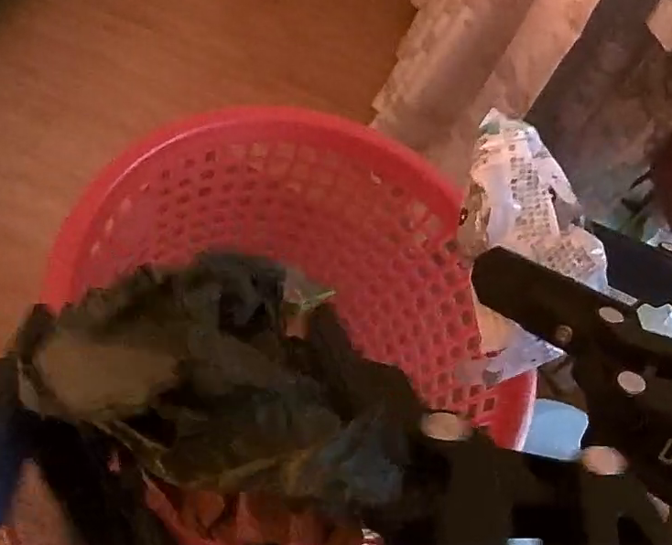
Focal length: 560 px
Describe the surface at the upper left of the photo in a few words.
Brown, wood-look surface
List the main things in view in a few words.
Red basket, crumpled dark bag, printed plastic wrapper, black gripper
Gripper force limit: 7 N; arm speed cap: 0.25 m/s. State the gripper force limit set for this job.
The gripper force limit is 7 N.
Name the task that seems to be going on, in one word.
Cleaning
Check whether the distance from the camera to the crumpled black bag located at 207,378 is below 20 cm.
yes
